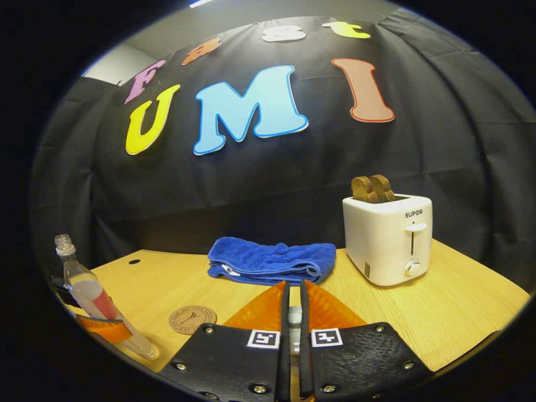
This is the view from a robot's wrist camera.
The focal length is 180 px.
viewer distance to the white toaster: 9.4 inches.
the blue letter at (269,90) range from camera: 16.4 inches.
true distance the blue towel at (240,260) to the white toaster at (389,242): 13.1 inches.
